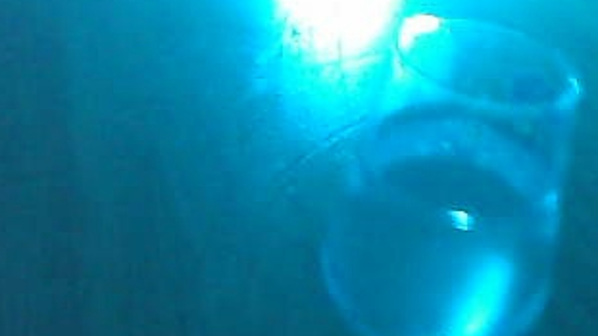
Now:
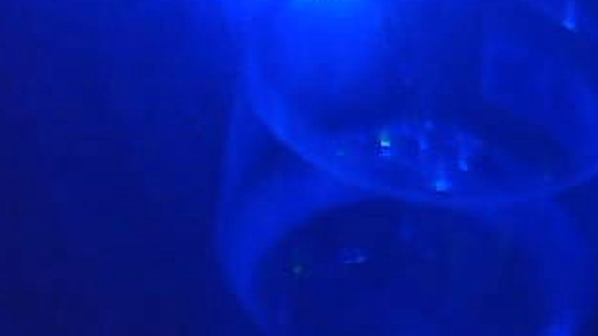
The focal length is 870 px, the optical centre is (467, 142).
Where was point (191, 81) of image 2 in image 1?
[285, 145]
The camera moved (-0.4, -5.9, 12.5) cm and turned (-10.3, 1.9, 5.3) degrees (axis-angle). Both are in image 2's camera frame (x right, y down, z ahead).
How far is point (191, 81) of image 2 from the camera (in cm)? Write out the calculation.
In image 1: (285, 145)
Lens distortion: small
With the camera's turn undone = (285, 145) rotated by (10.3, -1.9, -5.3) degrees = (246, 5)
Shift in y = 5 − 81 = -76 px
Pixels from centre = 5 − 142 = -137 px
Depth = (focal length × move down − pixels from centre × move ahead) ÷ shift = (870 × (-5.9) − (-137) × 12.5) ÷ (-76) = (-5133 − (-1712.5)) ÷ (-76) = -3420.5 ÷ (-76) = 45.0 cm
